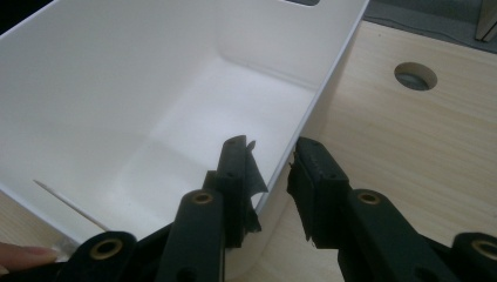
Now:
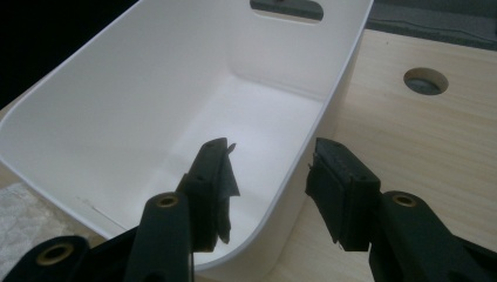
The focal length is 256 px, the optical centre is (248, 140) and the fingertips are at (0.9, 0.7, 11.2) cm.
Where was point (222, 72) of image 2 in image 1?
[208, 53]
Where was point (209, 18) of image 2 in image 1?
out of view
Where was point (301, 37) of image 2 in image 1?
[296, 20]
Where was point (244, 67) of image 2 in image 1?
[233, 49]
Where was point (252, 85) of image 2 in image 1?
[241, 69]
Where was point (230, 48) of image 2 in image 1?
[219, 28]
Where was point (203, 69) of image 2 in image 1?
[189, 49]
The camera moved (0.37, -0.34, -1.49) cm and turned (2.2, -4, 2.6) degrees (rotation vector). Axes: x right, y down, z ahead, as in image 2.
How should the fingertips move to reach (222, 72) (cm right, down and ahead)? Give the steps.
Same point in image 1: (208, 53)
Lens distortion: small
Corrected for the turn = (208, 53) rotated by (-2.2, 4, -2.6) degrees = (223, 66)
Parallax in y = 66 - 72 = -6 px, too small to triangulate
Estimated depth: about 35.6 cm
Right of the camera = (x - centre x) * depth / focal length = (222 - 248) * 35.6 / 256 = -3.6 cm
Down from the camera = (y - centre y) * depth / focal length = (72 - 140) * 35.6 / 256 = -9.5 cm
From the fingertips = (right, down, depth) - fingertips = (-3.6, -9.5, 35.6) - (0.9, 0.7, 11.2) = (-4.5, -10.2, 24.4) cm
Between the fingers? no
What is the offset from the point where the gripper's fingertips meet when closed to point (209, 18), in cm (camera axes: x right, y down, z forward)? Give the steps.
Same point in image 1: out of view, so can't triangulate
Estimated depth: about 30.2 cm
Right of the camera: about -4.6 cm
Down from the camera: about -14.6 cm
From the fingertips = (right, down, depth) - fingertips = (-4.6, -14.6, 30.2) - (0.9, 0.7, 11.2) = (-5.5, -15.3, 19.0) cm
Between the fingers? no
